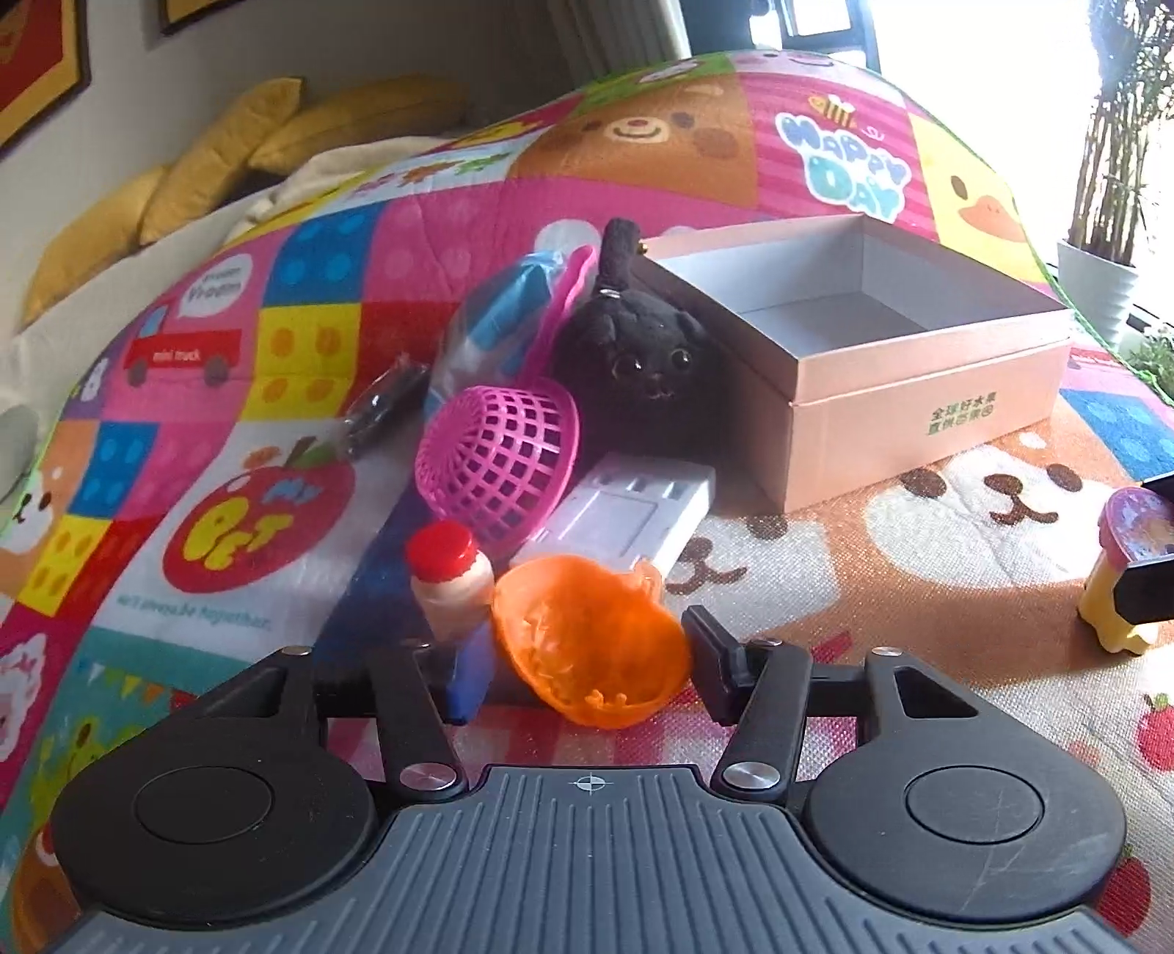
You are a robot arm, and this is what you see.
Verify: width of the red cap > 1 cm? Answer yes or no.
Yes

Quick check: how far is the pink box at (882, 352) from the pink basket at (495, 459), in cm?
14.6

Hey, which is nearer the camera, the pink basket at (495, 459) or the red cap?
red cap

